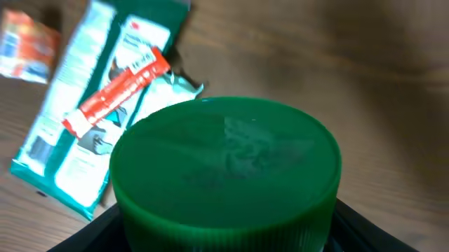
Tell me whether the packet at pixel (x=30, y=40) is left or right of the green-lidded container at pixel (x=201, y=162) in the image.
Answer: Left
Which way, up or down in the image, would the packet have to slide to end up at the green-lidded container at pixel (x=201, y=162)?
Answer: Down
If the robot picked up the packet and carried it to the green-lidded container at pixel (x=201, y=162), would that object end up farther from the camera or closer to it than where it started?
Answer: Closer
